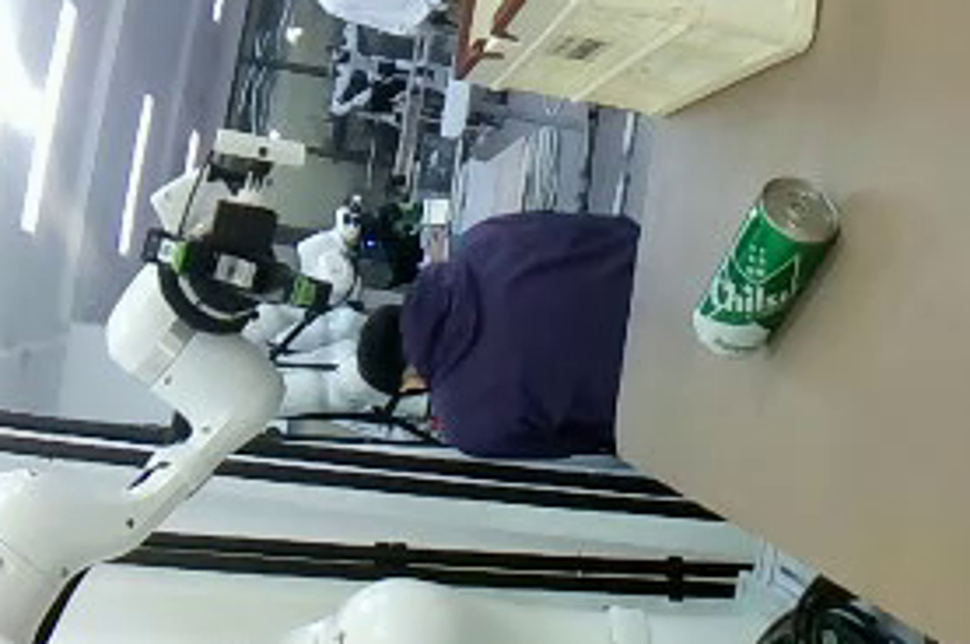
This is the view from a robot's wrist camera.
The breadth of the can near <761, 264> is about 54 millimetres.
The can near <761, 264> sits 786 millimetres from the camera.
